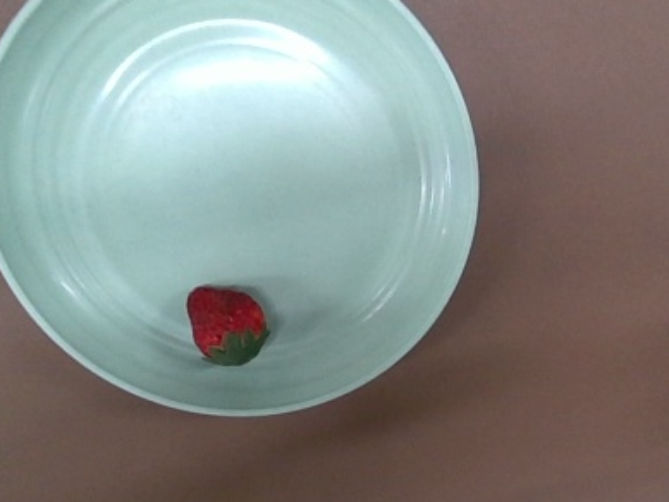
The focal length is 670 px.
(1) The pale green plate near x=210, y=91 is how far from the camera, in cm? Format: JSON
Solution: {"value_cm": 29.0}
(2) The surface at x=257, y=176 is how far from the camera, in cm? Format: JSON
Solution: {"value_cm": 29.9}
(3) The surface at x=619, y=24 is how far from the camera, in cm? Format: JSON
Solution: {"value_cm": 29.8}
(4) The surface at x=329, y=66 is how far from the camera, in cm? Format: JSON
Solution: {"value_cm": 29.0}
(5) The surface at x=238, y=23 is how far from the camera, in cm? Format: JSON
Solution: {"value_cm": 28.4}
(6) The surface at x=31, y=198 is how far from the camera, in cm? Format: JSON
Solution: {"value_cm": 28.5}
